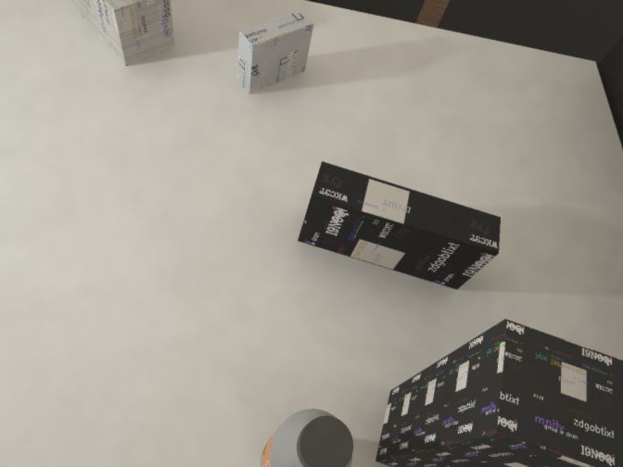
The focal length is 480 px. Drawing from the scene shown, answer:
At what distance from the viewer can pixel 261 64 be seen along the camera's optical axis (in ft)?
1.792

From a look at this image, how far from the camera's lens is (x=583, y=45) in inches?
87.23

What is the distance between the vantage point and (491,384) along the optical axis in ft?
0.811

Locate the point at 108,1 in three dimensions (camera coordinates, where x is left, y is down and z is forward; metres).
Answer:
(0.211, -0.242, 0.504)

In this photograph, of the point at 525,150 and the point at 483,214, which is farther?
the point at 525,150

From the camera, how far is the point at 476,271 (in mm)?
454

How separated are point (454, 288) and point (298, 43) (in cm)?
32.9

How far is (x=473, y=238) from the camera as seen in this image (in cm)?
42.2

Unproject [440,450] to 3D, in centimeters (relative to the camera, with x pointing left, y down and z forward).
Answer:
(-8.0, 13.4, 29.3)

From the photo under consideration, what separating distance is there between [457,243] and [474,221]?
2.7 centimetres

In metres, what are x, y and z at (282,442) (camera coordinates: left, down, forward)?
(0.018, 0.127, 0.293)

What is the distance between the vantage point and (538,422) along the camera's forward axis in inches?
9.15

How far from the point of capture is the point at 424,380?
35.3 cm

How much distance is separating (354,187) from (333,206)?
0.026m

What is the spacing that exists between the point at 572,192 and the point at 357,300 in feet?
1.062

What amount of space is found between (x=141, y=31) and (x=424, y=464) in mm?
517

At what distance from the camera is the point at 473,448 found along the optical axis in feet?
0.863

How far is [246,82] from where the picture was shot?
0.566 meters

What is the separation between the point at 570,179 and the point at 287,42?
0.387m
